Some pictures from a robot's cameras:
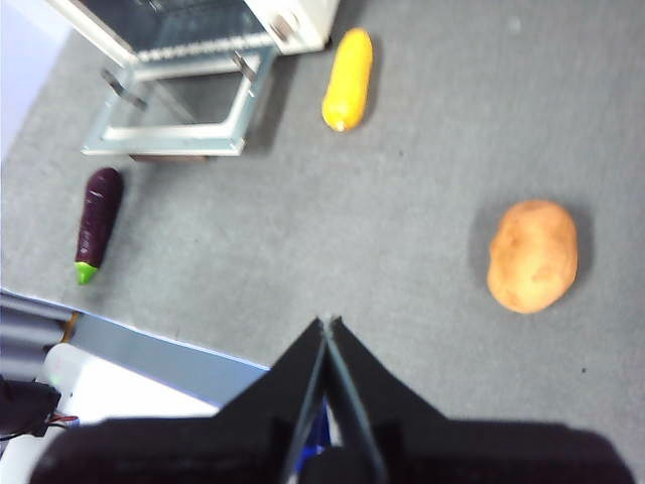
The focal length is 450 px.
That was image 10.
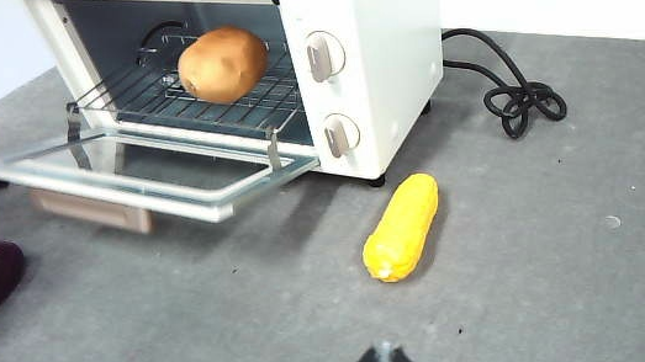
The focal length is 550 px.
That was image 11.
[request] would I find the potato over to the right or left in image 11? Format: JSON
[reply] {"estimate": "left"}
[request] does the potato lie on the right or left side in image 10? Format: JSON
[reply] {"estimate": "right"}
